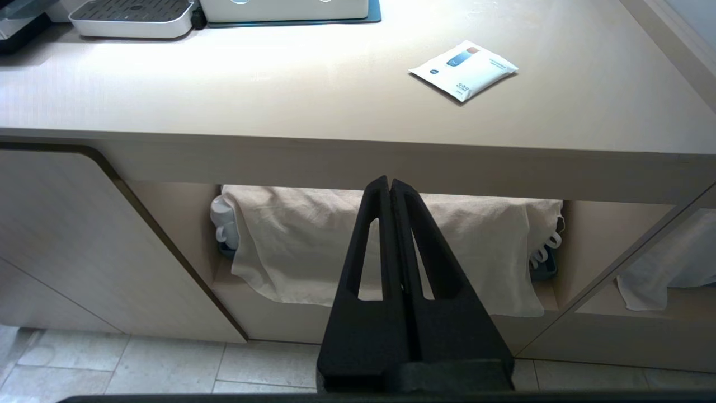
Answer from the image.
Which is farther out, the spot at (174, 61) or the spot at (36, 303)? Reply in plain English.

It's the spot at (36, 303).

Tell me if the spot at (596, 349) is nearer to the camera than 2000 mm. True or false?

True

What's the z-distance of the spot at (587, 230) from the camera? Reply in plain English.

Roughly 713 mm from the viewpoint.

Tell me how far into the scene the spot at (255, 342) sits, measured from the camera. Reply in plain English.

About 1171 mm.

